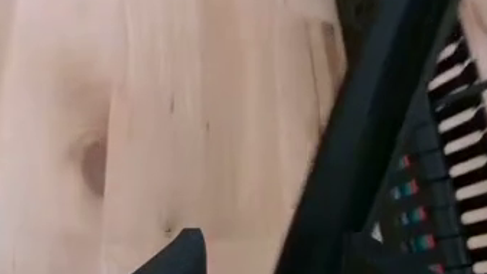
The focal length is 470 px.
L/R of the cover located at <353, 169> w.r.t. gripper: right
